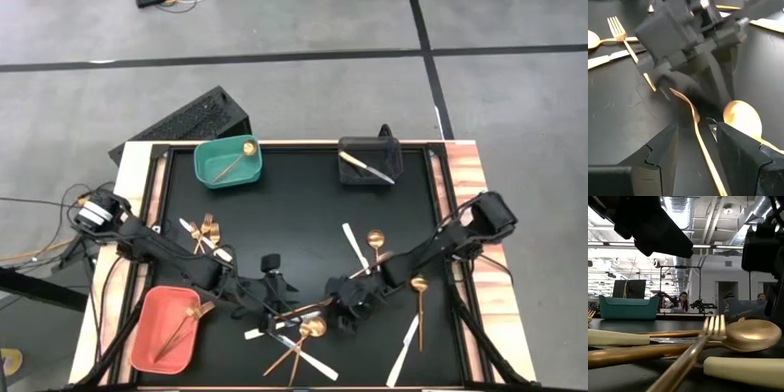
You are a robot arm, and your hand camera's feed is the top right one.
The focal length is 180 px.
- How far left or right should I steer the arm to line up with the thin gold handle @ (x=701, y=143)?
- 0.5 in right
- Q: Based on the wrist camera image, which vertical direction must the end effector shift to point directly at the thin gold handle @ (x=701, y=143)?
- down
- how far in front of the tool tip is the thin gold handle @ (x=701, y=143), along the approach
- 3.3 in
